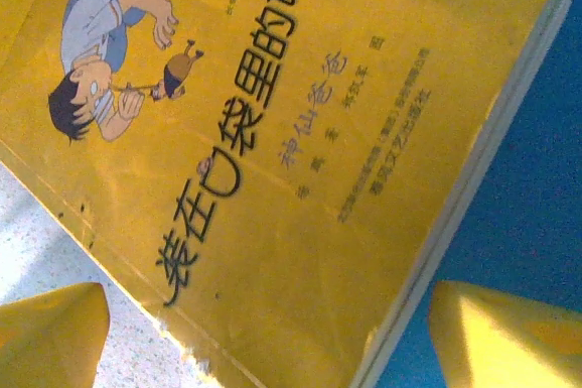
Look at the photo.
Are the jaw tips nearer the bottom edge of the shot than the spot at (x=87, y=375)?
No.
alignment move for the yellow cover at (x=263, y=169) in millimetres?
1 mm to the left and 20 mm up should do it.
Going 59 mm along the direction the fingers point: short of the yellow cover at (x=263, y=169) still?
No.
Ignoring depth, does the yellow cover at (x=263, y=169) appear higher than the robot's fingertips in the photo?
Yes.
